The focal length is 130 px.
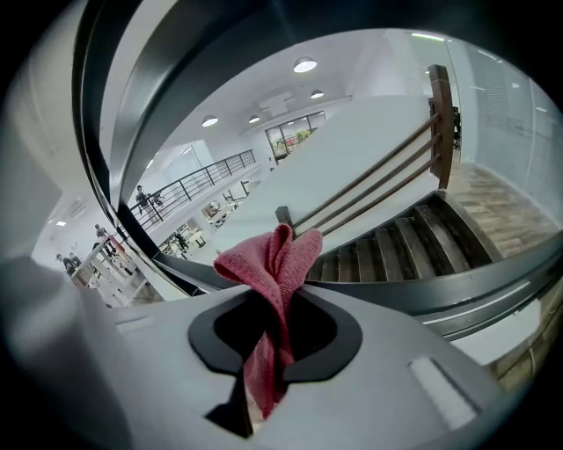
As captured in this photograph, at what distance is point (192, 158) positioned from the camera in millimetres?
5123

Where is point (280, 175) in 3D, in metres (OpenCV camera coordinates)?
(-0.010, -0.529, 1.553)

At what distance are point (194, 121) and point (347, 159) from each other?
5191 mm

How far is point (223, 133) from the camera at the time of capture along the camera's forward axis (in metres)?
5.127

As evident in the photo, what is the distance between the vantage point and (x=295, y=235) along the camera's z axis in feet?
6.631

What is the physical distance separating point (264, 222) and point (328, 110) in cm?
616.9

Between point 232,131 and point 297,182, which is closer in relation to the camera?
point 297,182

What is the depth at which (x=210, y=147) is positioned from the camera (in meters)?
4.767

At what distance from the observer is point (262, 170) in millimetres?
7598

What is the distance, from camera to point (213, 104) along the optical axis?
11.510 feet

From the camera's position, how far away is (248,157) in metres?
6.970

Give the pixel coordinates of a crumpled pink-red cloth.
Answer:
[275, 262]

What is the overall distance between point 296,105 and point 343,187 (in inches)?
231.32

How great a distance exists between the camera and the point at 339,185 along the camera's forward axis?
136.5 centimetres

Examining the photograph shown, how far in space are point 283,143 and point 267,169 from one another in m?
1.706

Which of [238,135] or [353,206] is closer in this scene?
[353,206]

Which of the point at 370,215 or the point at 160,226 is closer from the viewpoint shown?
the point at 370,215

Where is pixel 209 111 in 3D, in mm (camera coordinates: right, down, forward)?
(-2593, -3945, 3701)
